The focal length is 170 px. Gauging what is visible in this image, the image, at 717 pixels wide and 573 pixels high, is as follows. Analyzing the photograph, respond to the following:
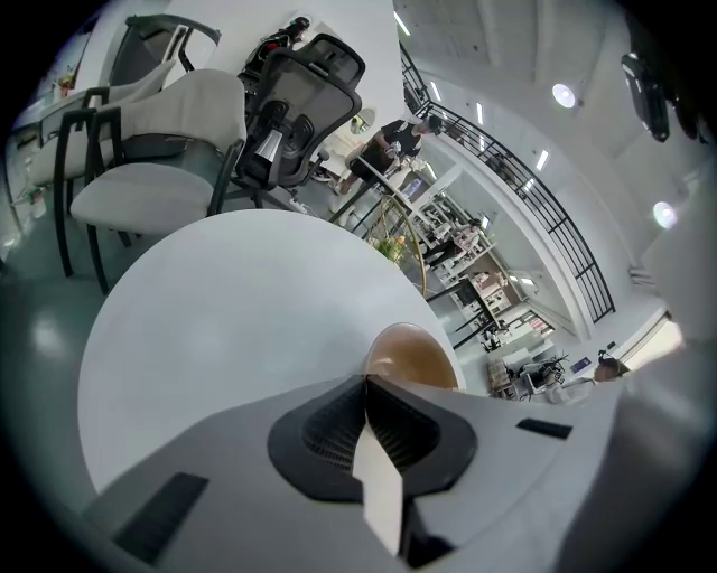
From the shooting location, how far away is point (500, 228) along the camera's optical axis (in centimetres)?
350.2

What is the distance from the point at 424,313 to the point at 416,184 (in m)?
1.146

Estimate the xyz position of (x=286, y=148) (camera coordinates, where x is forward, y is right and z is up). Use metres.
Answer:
(0.701, -0.402, 0.755)

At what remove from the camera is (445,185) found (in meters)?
3.729

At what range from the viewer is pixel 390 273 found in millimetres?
324

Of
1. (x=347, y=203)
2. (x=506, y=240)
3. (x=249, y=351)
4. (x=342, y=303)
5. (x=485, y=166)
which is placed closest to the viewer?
(x=249, y=351)

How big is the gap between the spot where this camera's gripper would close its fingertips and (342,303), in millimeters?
100

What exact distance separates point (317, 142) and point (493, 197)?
14.025ft

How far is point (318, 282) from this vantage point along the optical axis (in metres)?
0.190

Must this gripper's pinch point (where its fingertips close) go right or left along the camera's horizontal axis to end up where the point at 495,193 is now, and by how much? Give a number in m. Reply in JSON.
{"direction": "right", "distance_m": 3.136}

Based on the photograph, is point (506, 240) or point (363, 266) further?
point (506, 240)

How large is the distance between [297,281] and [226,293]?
0.231 feet

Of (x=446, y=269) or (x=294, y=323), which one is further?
(x=446, y=269)

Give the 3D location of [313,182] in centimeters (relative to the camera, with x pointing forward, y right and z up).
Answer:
(226.2, -73.4, 161.7)

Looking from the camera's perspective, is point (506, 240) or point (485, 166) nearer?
point (485, 166)

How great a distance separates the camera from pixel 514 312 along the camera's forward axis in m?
3.920

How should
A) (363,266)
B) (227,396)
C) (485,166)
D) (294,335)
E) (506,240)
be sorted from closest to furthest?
1. (227,396)
2. (294,335)
3. (363,266)
4. (485,166)
5. (506,240)

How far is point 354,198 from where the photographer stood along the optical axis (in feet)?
4.961

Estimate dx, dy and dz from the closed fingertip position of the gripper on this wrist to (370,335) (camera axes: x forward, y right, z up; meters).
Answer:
(0.094, 0.003, -0.004)

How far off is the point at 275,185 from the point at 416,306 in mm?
990

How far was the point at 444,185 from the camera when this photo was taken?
374.1cm

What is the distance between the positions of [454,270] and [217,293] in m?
4.449

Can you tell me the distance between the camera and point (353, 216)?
2.411 metres

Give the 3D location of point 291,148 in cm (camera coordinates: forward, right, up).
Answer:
(71.8, -37.7, 76.6)

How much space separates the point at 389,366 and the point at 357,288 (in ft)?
0.387

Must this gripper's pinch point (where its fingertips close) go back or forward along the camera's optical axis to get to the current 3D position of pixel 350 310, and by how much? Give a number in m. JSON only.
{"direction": "forward", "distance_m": 0.091}

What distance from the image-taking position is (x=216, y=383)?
0.259 feet
